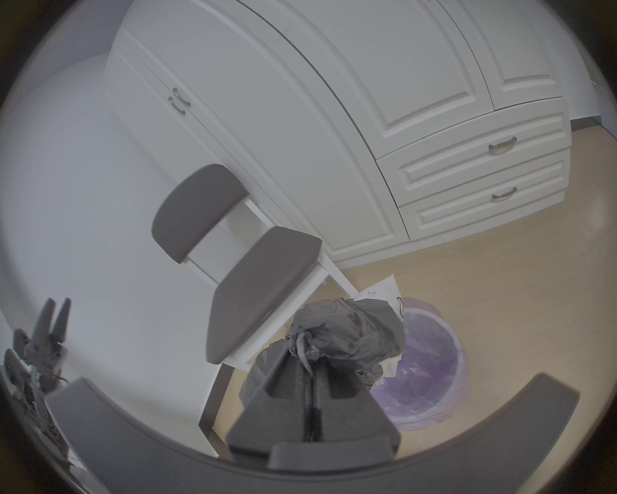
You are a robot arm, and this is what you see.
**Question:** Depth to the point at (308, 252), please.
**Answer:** 0.352 meters

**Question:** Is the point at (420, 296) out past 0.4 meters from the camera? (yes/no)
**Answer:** Yes

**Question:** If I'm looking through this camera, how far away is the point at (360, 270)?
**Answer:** 0.800 meters

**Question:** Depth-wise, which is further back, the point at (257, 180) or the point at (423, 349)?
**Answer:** The point at (257, 180)

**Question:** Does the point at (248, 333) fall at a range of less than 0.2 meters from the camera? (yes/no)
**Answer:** No

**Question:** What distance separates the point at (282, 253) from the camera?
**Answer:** 0.415 meters

